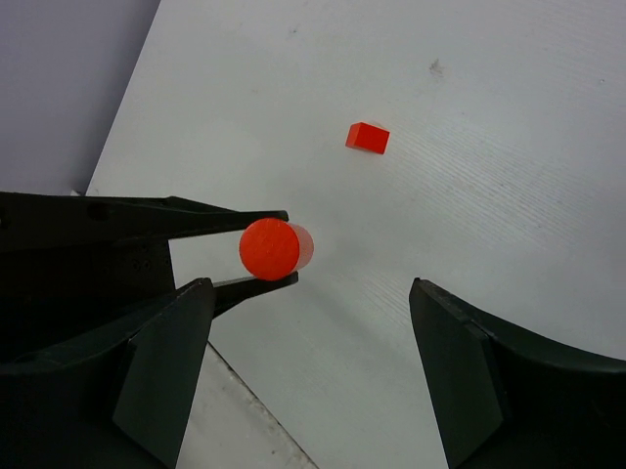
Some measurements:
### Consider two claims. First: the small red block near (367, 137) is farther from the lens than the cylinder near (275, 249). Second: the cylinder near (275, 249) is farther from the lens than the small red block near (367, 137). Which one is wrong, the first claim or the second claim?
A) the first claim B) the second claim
B

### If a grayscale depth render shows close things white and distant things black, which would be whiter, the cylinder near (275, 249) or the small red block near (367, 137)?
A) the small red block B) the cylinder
B

